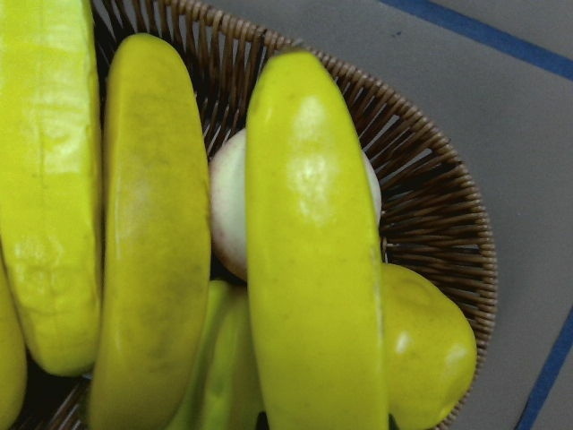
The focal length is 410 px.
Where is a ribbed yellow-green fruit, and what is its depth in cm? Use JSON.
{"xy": [158, 237], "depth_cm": 15.1}
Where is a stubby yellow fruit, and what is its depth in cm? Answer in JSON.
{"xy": [313, 248], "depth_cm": 11.8}
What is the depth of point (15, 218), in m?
0.143
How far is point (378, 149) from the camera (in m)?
0.210
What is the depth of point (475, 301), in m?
0.199
